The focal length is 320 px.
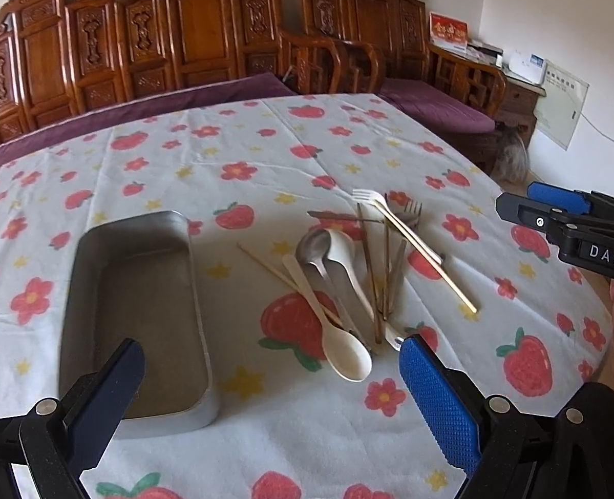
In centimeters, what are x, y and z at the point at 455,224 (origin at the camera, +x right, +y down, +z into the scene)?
(21.1, -3.5, 41.0)

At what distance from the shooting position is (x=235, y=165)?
0.470 metres

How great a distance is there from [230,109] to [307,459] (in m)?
0.673

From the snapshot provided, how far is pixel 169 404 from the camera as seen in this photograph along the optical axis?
0.706 feet

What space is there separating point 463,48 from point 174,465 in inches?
81.36

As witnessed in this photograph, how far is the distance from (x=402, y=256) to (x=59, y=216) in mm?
483

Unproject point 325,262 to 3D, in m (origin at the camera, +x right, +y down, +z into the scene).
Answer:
(0.020, 0.014, 0.341)

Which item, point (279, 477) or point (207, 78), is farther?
point (207, 78)

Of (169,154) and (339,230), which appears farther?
(169,154)

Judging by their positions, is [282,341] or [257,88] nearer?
[282,341]

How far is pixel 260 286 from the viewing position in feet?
1.024

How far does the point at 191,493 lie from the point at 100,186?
1.481ft

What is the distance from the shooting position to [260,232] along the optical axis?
0.367m

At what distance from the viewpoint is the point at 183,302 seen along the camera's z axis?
0.288 m

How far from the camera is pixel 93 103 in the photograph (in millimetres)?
989

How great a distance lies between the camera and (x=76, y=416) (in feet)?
0.186

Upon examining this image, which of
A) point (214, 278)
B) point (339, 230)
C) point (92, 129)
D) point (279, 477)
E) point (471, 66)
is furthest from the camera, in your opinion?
point (471, 66)

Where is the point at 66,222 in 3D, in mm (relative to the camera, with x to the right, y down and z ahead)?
(-344, -41, 356)

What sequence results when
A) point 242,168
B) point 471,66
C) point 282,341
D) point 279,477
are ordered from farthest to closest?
point 471,66, point 242,168, point 282,341, point 279,477

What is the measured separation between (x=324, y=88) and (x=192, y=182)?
2.236ft

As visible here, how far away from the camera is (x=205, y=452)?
0.635 feet

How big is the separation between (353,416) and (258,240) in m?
0.218

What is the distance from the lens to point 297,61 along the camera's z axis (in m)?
1.051
